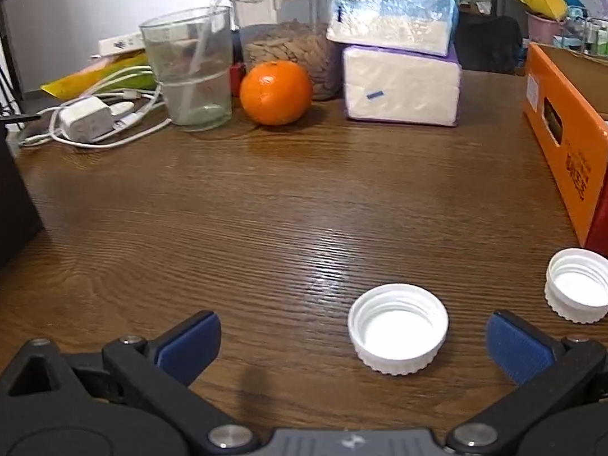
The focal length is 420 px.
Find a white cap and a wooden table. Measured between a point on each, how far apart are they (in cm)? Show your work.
White cap: pixel (397, 329), depth ≈ 17.0 cm
Wooden table: pixel (273, 195), depth ≈ 27.9 cm
Offset across the image ≈ 9.4 cm
Depth offset = 27.9 − 17.0 = 10.9 cm
Distance = √(offset across the image² + depth offset²) = √(9.4² + 10.9²) = 14.4 cm
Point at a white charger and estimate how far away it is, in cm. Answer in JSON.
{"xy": [85, 119], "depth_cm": 35.4}
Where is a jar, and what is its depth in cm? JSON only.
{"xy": [284, 37], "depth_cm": 38.4}
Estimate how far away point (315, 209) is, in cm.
26.5
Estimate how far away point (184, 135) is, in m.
0.37
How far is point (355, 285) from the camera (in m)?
0.21
